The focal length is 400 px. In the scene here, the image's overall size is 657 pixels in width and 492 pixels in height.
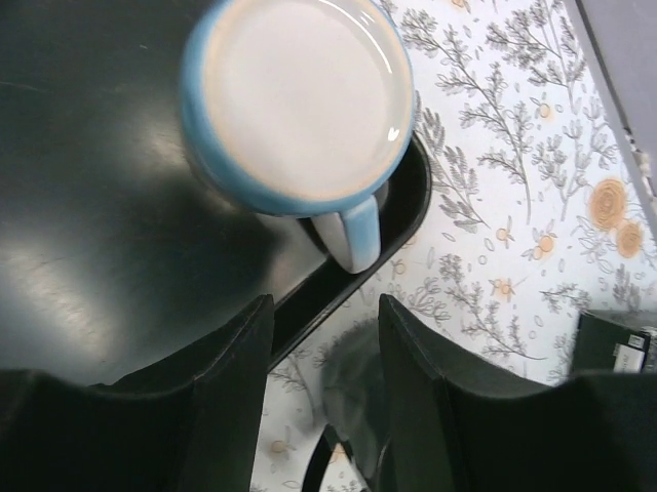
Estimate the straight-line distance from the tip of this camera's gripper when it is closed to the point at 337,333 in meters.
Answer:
0.103

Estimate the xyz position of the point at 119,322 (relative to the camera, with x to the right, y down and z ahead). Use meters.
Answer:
(-0.107, 0.037, 0.204)

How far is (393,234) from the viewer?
227 millimetres

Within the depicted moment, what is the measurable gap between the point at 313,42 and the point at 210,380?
0.350 feet

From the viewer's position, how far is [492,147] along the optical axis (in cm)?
26.4

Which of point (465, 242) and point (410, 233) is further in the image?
point (465, 242)

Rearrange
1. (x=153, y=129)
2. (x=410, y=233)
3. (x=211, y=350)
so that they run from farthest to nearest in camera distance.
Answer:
(x=410, y=233) → (x=153, y=129) → (x=211, y=350)

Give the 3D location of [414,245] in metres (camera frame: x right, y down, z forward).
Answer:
(0.054, -0.003, 0.256)

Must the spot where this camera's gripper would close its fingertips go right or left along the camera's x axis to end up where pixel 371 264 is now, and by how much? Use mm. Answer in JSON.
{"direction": "right", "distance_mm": 24}

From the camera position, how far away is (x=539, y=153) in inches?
10.95

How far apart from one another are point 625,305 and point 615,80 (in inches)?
7.09

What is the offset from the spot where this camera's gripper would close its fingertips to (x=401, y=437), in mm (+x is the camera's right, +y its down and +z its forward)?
(20, 28, -49)

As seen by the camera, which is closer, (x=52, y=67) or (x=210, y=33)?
(x=210, y=33)

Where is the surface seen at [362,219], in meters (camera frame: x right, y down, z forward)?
(0.013, -0.012, 0.156)

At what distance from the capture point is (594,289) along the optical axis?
0.317 m

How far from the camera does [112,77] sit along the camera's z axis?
187 millimetres

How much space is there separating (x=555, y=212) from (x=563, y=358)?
117 millimetres

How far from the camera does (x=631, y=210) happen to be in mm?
317

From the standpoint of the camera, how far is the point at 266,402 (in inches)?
9.39

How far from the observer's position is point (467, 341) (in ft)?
0.924

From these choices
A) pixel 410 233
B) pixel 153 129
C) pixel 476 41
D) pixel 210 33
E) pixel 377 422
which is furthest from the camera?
pixel 476 41

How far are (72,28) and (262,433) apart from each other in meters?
0.231

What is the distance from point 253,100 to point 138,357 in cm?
15.4

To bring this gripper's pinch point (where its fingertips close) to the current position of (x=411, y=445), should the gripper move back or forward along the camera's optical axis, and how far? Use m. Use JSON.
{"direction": "back", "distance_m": 0.060}

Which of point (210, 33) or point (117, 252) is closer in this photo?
point (210, 33)

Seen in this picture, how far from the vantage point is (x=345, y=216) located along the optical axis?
6.02 inches

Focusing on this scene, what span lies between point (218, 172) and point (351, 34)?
0.207ft
